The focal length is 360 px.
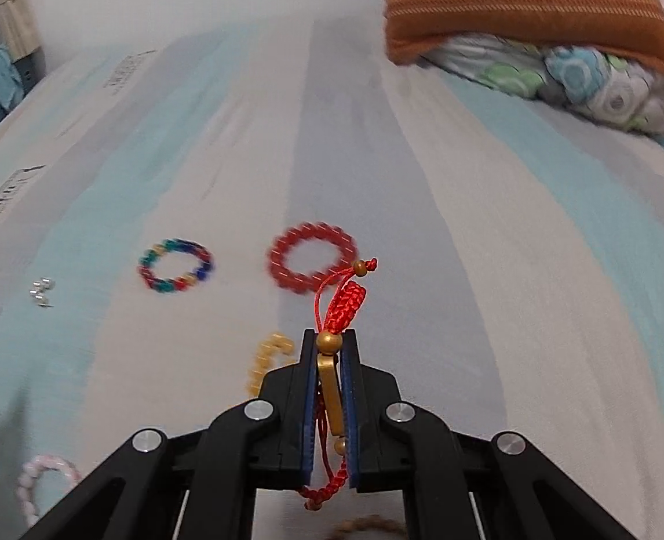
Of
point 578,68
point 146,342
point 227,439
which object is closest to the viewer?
point 227,439

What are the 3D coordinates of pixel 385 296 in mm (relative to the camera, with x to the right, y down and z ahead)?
(40, 20, 265)

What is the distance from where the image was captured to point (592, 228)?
1.014ft

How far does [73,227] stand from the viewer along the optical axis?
1.101 feet

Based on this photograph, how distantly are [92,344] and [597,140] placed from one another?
0.75m

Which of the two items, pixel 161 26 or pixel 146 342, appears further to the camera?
pixel 161 26

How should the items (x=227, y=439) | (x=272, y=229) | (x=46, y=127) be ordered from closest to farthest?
(x=227, y=439), (x=272, y=229), (x=46, y=127)

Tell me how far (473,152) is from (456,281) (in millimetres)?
232

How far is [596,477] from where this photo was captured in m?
0.16

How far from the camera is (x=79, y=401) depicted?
0.660 ft

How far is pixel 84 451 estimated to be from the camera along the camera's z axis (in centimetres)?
17.8

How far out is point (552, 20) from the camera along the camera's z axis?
17.32 inches

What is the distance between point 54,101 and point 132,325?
92.0 cm

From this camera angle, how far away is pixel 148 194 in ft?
1.22

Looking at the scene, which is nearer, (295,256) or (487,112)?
(295,256)

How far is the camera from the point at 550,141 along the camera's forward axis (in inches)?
17.90

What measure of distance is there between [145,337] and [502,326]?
0.27 m

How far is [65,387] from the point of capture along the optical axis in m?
0.21

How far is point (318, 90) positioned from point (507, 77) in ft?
1.29

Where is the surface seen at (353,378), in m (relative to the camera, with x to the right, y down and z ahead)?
(0.006, 0.028, 0.089)

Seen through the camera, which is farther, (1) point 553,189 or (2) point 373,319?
(1) point 553,189

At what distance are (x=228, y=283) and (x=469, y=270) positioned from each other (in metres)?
0.20

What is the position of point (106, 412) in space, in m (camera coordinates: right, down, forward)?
(-0.157, 0.102, 0.199)
